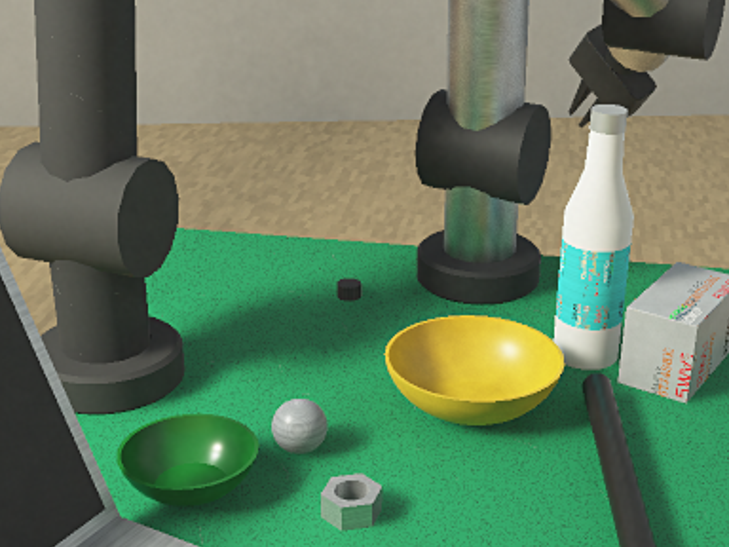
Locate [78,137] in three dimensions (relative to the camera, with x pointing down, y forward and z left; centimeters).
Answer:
(-10.1, 90.6, 21.2)

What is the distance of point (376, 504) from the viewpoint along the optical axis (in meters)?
0.83

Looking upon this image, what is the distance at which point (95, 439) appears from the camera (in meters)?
0.94

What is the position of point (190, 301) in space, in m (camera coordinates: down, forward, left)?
(0.027, 1.163, 0.168)

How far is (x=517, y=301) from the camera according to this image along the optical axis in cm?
116.5

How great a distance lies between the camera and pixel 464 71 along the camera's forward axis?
108.7cm

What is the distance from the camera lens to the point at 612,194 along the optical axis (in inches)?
38.50

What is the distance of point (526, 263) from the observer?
1.16 meters

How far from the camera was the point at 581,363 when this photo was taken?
1036 mm

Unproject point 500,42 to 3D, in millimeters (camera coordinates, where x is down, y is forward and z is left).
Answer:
(-209, 1067, -123)

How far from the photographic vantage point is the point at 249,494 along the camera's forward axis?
0.87 metres

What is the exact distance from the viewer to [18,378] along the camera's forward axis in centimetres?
78.0
